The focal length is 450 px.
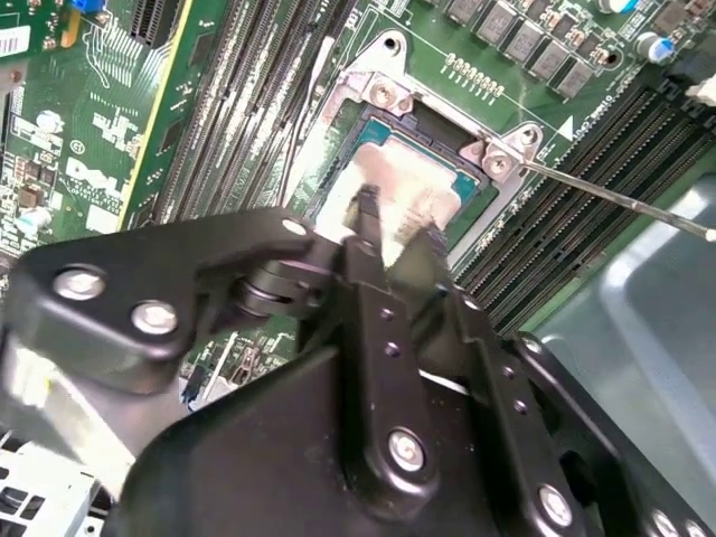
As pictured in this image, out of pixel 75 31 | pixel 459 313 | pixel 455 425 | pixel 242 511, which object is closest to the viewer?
pixel 242 511

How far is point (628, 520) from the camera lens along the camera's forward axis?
0.079m

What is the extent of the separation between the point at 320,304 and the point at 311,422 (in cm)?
4.5

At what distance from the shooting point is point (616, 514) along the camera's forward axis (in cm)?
8.1

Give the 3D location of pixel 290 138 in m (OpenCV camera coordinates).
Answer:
(-0.023, -0.045, 0.156)

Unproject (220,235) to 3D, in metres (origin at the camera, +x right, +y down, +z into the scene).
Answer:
(-0.028, -0.006, 0.093)

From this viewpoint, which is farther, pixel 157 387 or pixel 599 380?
pixel 599 380

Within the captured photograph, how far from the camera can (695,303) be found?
14.5 cm

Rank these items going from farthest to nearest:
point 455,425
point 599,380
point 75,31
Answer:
point 599,380 → point 75,31 → point 455,425

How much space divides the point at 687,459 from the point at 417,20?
15.0cm

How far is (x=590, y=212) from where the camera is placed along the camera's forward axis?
0.163m

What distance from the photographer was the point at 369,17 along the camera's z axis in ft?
0.440

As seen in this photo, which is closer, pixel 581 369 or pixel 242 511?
pixel 242 511

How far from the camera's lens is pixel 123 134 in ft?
0.526

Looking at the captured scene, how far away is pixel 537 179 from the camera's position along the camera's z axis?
0.530 feet

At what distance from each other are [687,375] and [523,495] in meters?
0.105

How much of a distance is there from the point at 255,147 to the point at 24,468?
0.207 meters

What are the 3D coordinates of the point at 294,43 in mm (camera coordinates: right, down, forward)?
(-19, -70, 138)

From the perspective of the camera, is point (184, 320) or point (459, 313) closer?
point (184, 320)

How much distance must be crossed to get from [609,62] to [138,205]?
0.523 feet

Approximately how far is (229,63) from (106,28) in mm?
41

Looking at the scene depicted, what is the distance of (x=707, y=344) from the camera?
135 millimetres

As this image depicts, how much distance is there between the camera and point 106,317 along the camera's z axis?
0.062m
